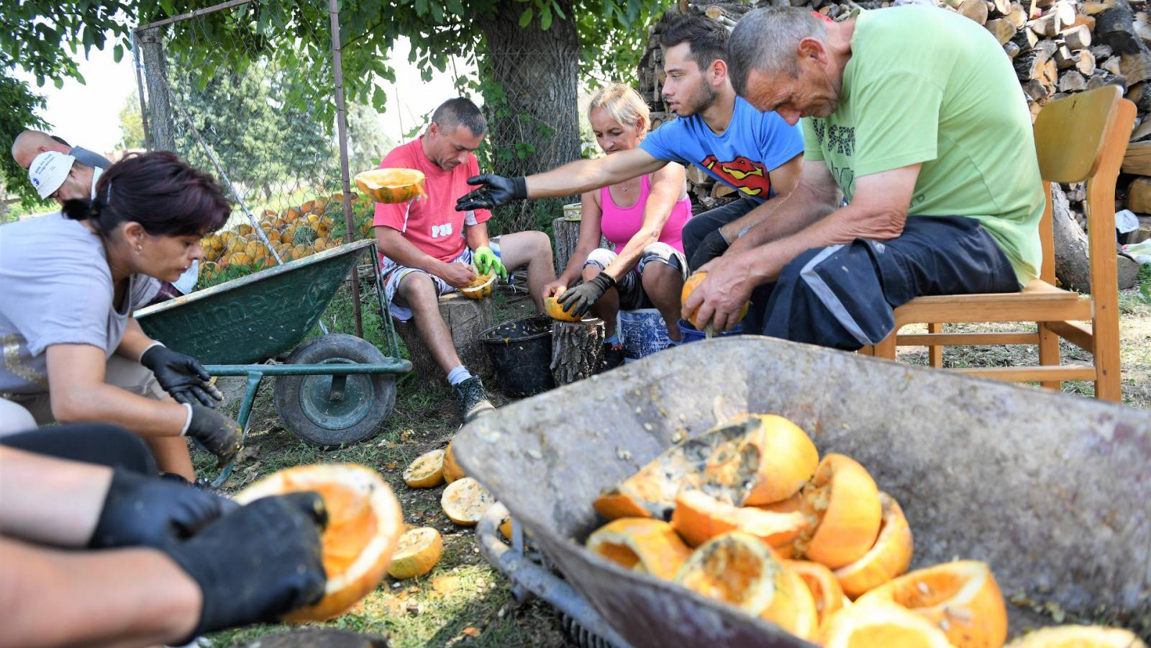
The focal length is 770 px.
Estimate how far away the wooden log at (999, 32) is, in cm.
497.3
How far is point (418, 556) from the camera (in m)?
2.35
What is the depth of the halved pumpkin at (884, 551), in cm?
143.0
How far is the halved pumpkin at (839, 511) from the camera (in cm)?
140.7
